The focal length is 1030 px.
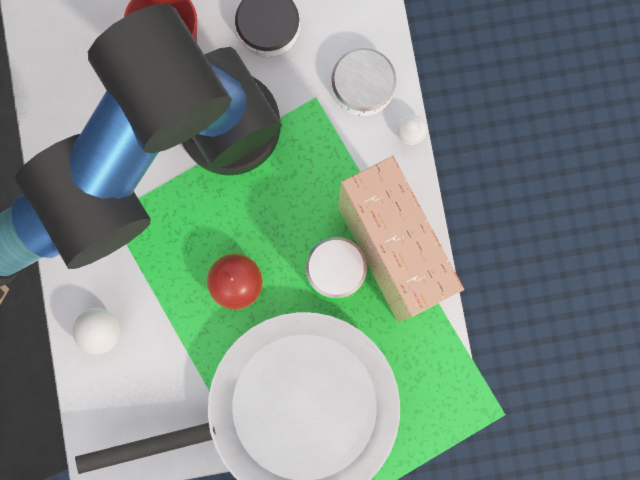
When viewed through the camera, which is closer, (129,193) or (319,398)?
(129,193)

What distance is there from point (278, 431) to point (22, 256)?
403 mm

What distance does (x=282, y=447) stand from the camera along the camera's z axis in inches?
51.92

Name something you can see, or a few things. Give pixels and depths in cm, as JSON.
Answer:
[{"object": "ball", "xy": [96, 331], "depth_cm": 128.2}]

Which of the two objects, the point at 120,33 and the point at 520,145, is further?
the point at 520,145

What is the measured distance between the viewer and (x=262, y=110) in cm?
123.4

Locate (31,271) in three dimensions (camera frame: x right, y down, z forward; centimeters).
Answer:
(-57.7, 6.3, 206.0)

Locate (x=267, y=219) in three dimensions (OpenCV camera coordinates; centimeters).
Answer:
(-6.9, -2.7, 135.5)

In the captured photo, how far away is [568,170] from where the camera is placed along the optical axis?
2.257 m

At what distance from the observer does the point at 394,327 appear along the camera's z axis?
1.339 metres

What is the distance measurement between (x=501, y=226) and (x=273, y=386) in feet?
3.433

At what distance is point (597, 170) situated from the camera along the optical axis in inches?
88.85

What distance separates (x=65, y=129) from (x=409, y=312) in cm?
54.6

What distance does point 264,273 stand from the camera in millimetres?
1347

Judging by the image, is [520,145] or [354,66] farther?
[520,145]

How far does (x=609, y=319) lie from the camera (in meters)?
2.221

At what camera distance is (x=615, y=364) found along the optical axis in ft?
7.253

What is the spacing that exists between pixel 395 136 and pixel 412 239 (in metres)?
0.265
